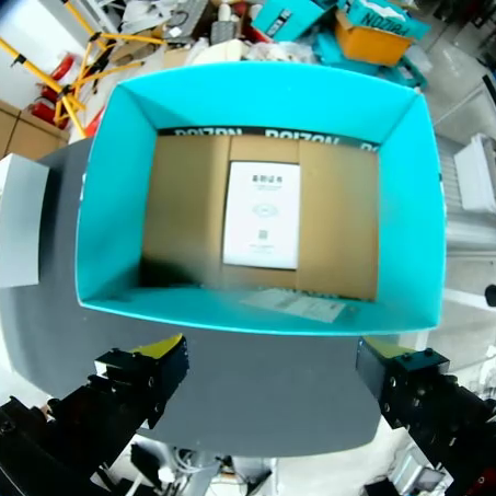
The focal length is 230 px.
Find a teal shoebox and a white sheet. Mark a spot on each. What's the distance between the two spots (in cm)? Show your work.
Teal shoebox: pixel (253, 312), depth ≈ 23.5 cm
White sheet: pixel (264, 214), depth ≈ 34.5 cm
Difference in the image plane ≈ 12.3 cm
Depth difference = 34.5 - 23.5 = 11.0 cm
Straight-line distance = √(difference in the image plane² + depth difference²) = √(12.3² + 11.0²) = 16.5 cm
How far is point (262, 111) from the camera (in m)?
0.28
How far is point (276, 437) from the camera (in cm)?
35.4
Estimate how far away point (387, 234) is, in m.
0.32
